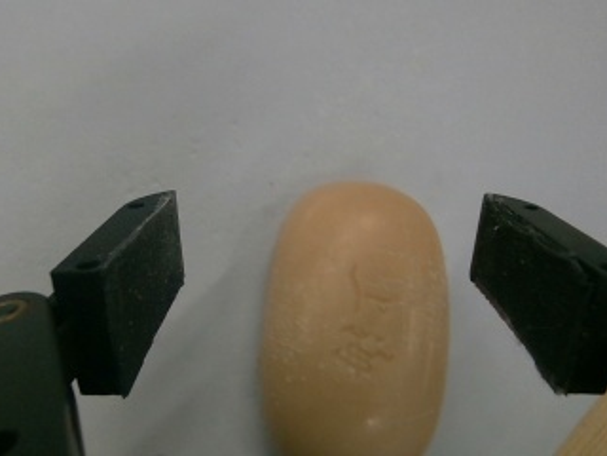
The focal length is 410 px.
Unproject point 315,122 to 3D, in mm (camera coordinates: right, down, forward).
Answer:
(5, -41, 162)

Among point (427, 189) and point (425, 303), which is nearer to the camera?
point (425, 303)

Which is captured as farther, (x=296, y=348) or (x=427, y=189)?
(x=427, y=189)

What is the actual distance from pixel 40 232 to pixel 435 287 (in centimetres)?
13.3

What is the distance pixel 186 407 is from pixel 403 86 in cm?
14.5

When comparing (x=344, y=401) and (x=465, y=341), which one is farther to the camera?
(x=465, y=341)

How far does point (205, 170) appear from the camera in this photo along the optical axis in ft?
0.504

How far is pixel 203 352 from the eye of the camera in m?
0.139

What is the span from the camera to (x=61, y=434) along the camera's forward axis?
0.158 feet

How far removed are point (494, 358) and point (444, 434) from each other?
1.25 inches

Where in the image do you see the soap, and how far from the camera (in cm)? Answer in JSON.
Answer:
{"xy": [355, 318], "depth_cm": 11.5}

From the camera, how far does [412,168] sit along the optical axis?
161 millimetres

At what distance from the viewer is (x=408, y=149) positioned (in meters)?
0.163

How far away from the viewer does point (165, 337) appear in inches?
5.45

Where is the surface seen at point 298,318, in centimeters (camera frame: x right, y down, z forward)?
(-0.1, 2.6, 11.7)

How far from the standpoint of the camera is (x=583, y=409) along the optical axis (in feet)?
0.476

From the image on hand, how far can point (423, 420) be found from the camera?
0.378 ft
